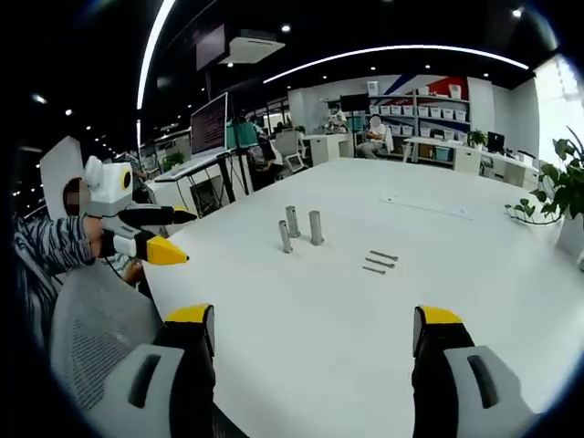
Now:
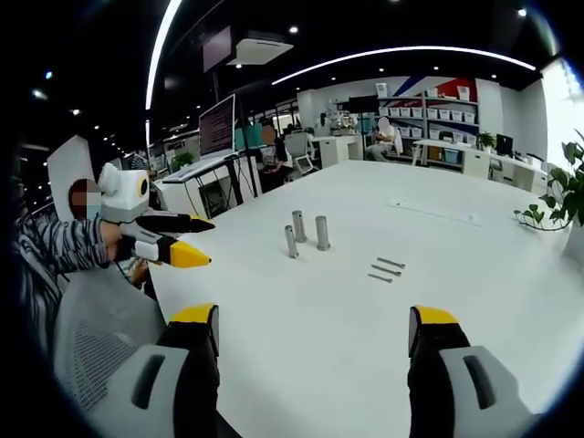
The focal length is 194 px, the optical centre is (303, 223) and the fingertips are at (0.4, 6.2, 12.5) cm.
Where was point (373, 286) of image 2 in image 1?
[368, 279]
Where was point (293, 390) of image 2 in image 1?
[290, 387]
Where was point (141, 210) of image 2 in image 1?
[125, 204]
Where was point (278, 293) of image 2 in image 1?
[273, 288]
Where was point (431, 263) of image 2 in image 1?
[424, 256]
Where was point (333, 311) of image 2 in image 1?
[328, 304]
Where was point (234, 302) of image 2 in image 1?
[227, 300]
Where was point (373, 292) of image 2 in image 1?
[368, 286]
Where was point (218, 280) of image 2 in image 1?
[212, 278]
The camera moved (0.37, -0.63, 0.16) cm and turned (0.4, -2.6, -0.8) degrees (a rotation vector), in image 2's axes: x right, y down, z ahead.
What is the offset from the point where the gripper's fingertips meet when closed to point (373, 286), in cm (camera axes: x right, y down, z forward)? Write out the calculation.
Same point in image 1: (368, 279)
Lens distortion: small
Without the rotation = (368, 279) rotated by (-0.4, 2.6, 0.8) degrees = (377, 282)
Parallax in x = 377 - 373 = 4 px, too small to triangulate
Depth ≈ 26.3 cm
Right of the camera ≈ 10.4 cm
Down from the camera ≈ 9.3 cm
Offset = (right, down, depth) - fingertips = (10.4, 9.3, 26.3) - (0.4, 6.2, 12.5) = (10.0, 3.1, 13.8) cm
Between the fingers? no
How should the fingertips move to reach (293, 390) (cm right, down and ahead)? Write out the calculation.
Same point in image 1: (290, 387)
Lens distortion: too large to triangulate
Depth ≈ 14.5 cm
Right of the camera ≈ -1.0 cm
Down from the camera ≈ 17.3 cm
Offset = (right, down, depth) - fingertips = (-1.0, 17.3, 14.5) - (0.4, 6.2, 12.5) = (-1.4, 11.1, 2.0) cm
Between the fingers? no
